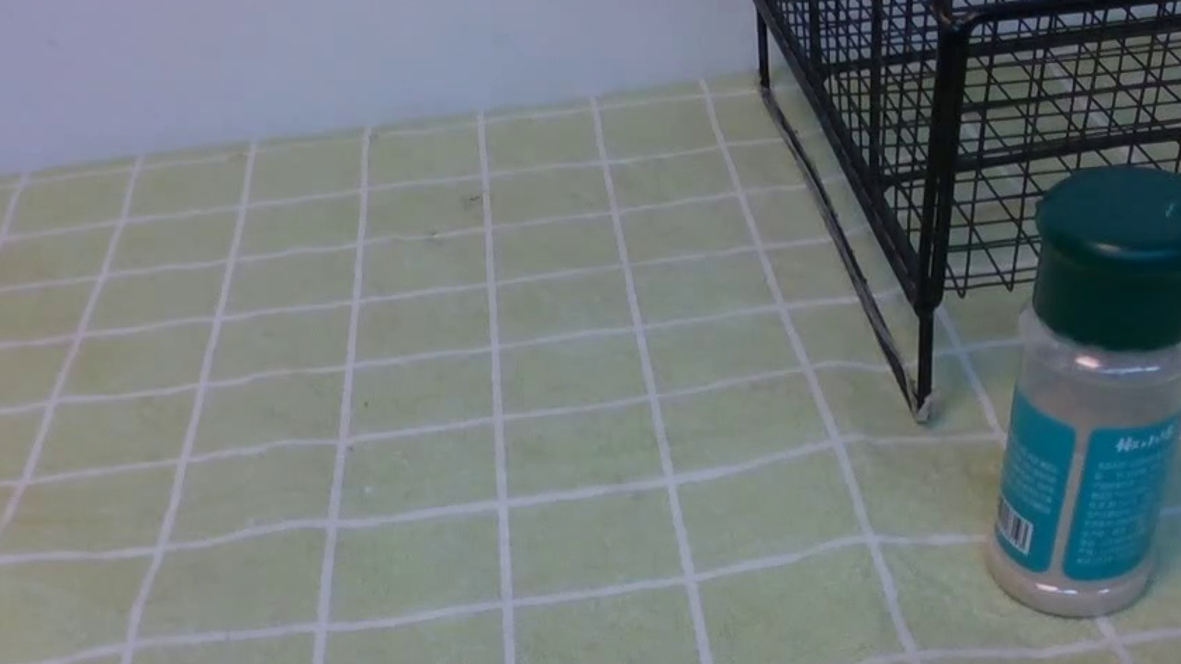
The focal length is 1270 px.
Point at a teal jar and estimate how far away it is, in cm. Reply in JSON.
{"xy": [1135, 226], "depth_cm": 24.8}
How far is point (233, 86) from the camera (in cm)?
53.3
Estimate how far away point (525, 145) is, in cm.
52.0
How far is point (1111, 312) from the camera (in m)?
0.252
